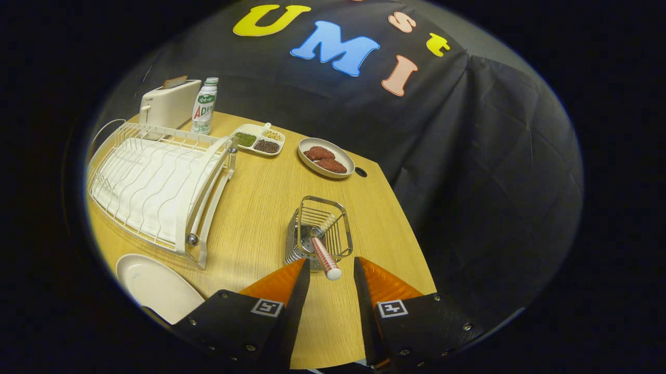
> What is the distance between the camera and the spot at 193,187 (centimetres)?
approximately 11.5 cm
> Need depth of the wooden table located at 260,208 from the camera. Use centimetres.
approximately 27.9 cm
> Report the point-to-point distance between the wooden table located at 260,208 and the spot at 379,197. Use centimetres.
approximately 36.4 cm
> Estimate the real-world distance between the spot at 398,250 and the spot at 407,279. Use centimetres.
approximately 8.7 cm
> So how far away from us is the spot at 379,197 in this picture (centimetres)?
approximately 52.4 cm
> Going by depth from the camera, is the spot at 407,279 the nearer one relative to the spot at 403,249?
yes
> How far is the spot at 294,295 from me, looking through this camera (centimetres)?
approximately 8.2 cm
